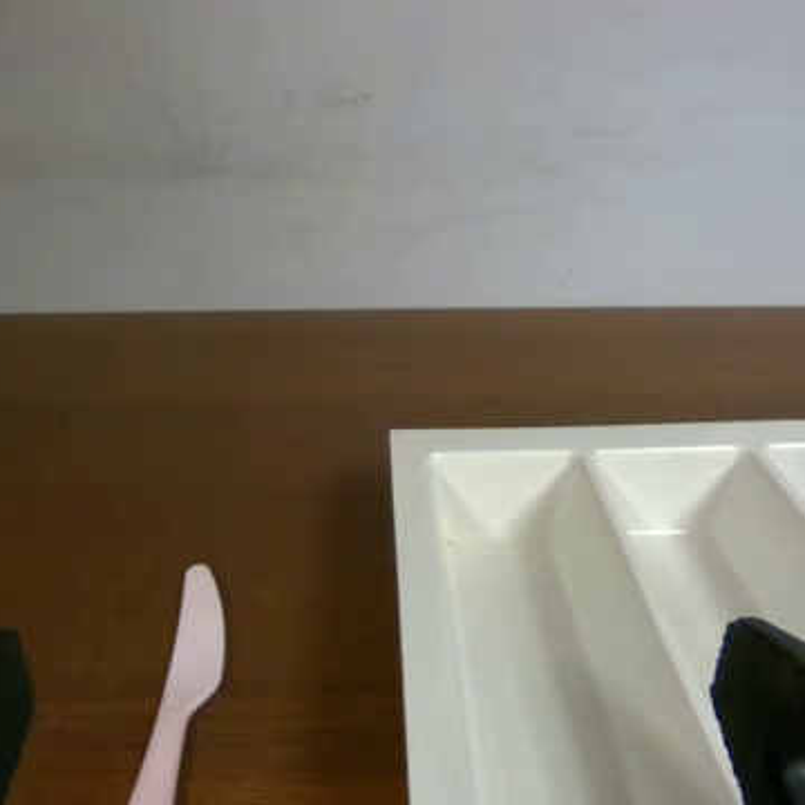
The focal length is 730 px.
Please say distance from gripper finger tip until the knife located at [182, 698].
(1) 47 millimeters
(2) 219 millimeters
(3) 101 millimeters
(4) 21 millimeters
2

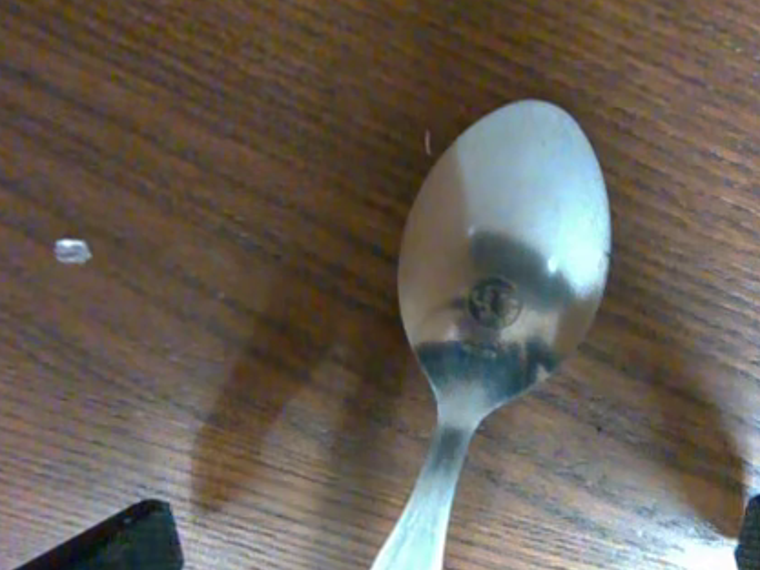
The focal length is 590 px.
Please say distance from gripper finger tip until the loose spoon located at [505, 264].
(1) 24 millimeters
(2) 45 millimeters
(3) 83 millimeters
2

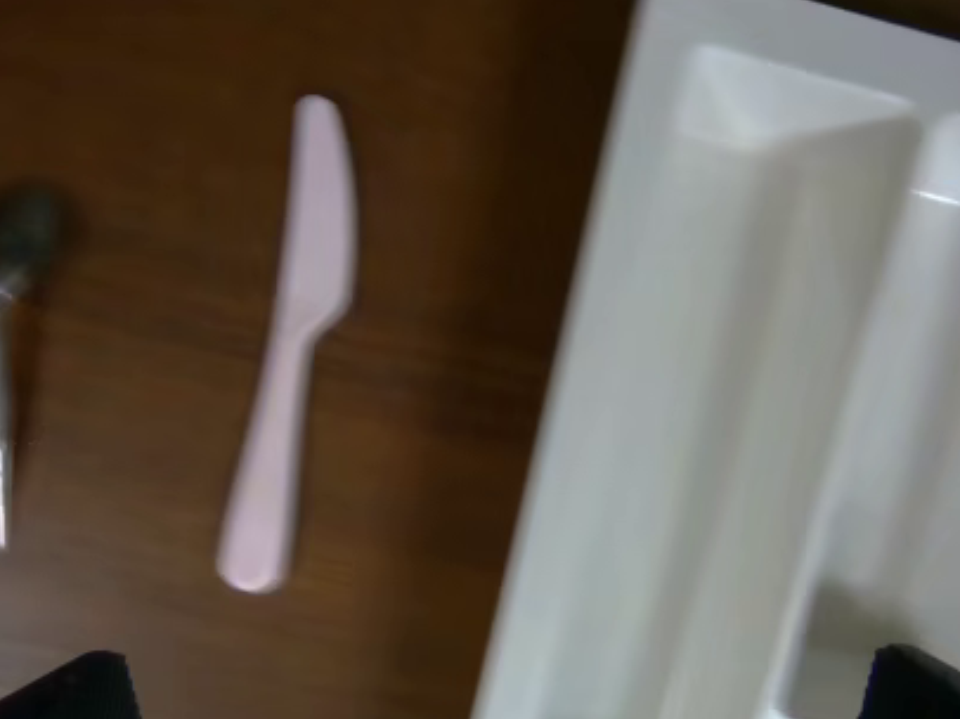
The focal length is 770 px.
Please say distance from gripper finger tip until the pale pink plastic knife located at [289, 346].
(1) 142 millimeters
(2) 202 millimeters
2

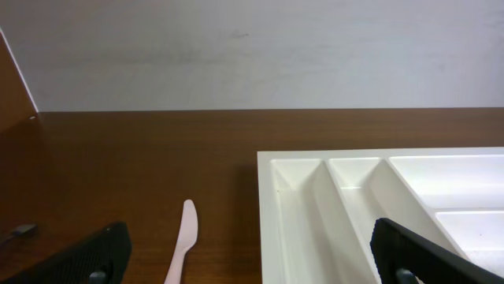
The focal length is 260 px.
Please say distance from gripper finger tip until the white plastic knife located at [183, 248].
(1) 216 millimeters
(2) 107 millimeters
1

